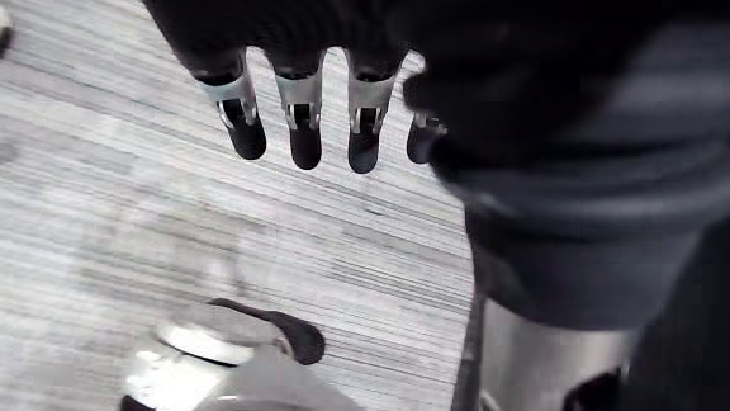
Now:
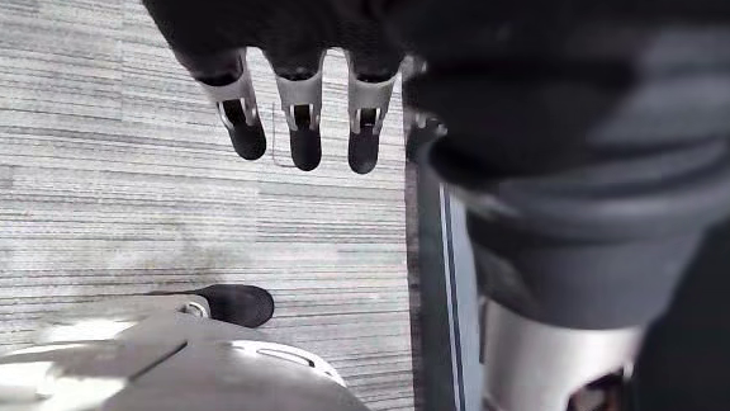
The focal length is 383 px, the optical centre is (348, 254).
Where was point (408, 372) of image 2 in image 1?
out of view
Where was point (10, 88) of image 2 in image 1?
[154, 84]
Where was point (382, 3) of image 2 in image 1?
on the gripper
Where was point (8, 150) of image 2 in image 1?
[136, 139]
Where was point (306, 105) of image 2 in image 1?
on the gripper
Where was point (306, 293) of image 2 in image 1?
[359, 339]
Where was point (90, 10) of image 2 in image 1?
hidden
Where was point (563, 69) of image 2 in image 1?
on the gripper
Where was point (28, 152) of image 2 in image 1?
[153, 146]
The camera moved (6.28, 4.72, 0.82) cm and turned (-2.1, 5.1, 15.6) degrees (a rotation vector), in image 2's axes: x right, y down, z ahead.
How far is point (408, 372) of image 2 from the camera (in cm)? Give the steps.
Same point in image 1: out of view, so can't triangulate
Estimated depth ~ 63.2 cm
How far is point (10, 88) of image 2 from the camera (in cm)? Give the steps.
Same point in image 1: (154, 84)
Lens distortion: small
Corrected for the turn = (154, 84) rotated by (2.1, -5.1, -15.6) degrees = (62, 125)
Parallax in x = 62 - 10 = 52 px
Pixels from centre = 62 - 348 = -286 px
Depth = (focal length * move right - pixels from centre * move ahead) / parallax = (383 * 6.28 - (-286) * 0.82) / 52 = (2405.24 - (-234.52)) / 52 = 2639.76 / 52 = 50.8 cm
